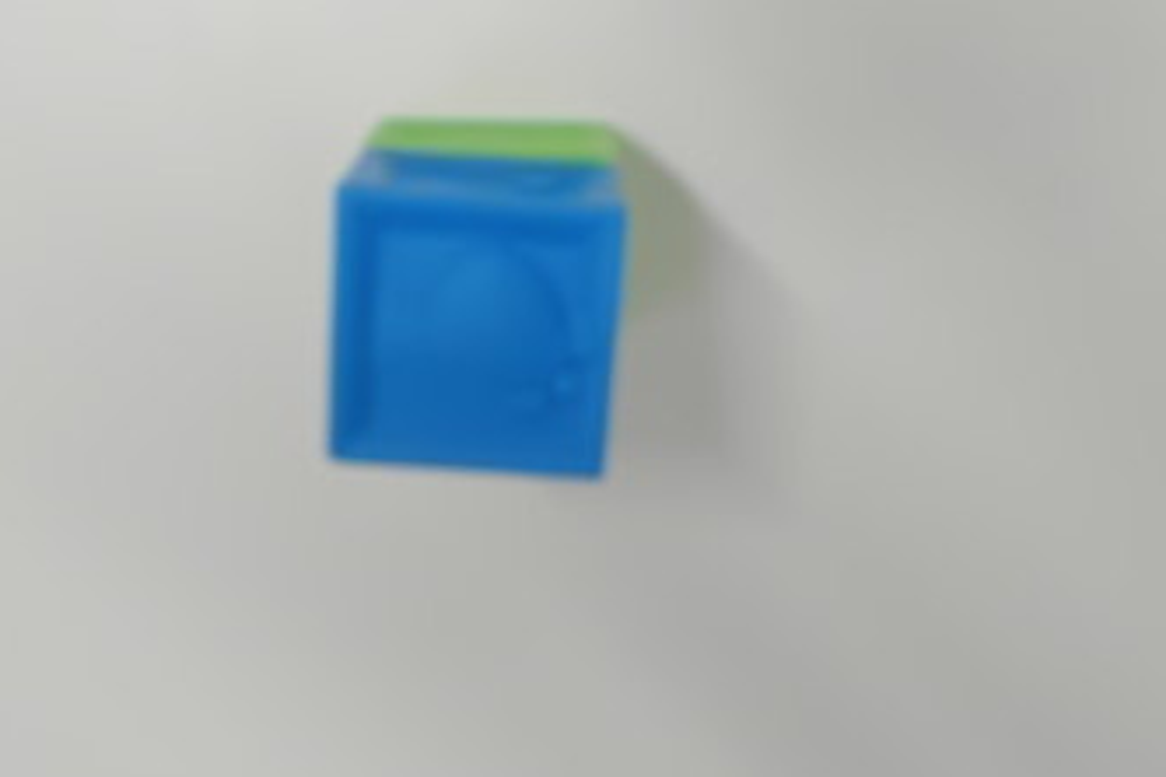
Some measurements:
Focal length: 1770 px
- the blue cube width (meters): 0.053
